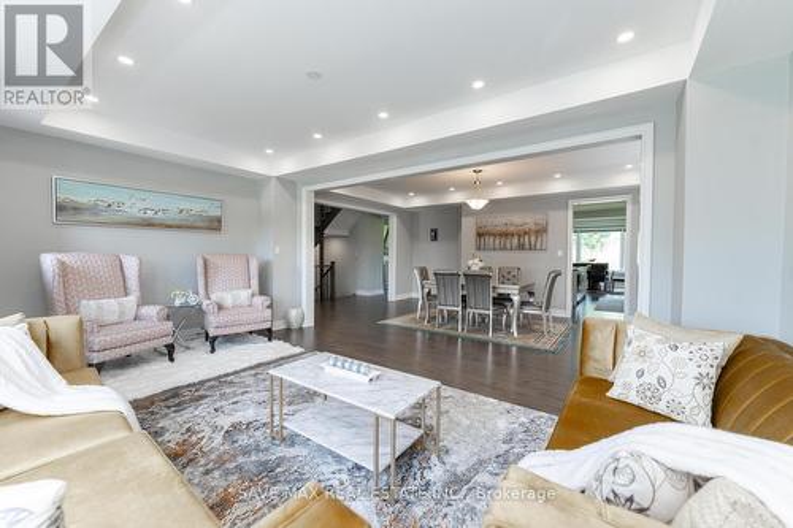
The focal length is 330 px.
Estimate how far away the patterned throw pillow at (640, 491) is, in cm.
71.1
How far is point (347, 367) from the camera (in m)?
2.00
